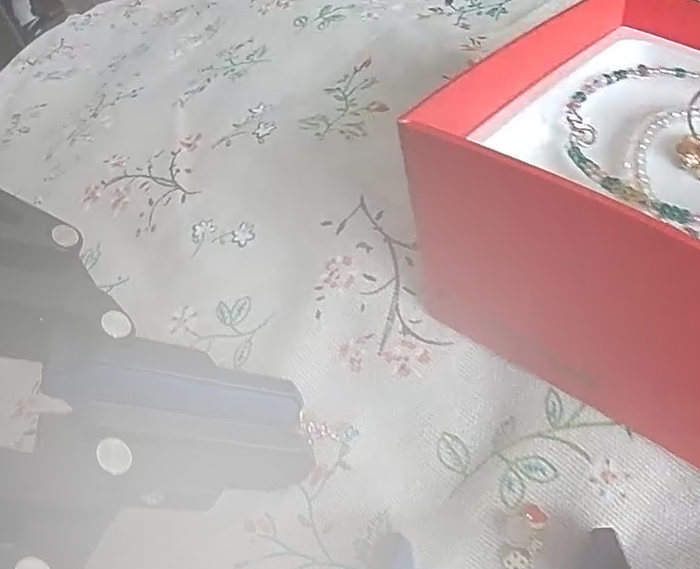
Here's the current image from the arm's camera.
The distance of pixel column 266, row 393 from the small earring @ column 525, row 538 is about 6 centimetres.
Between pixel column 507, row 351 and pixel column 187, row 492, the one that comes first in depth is pixel column 187, row 492.
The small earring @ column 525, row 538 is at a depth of 11 centimetres.
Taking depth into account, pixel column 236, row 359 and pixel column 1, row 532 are 8 centimetres apart.
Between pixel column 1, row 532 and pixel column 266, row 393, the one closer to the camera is pixel column 1, row 532.
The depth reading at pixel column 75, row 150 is 26 centimetres.
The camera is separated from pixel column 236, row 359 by 16 centimetres.
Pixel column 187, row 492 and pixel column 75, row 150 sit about 21 centimetres from each other.
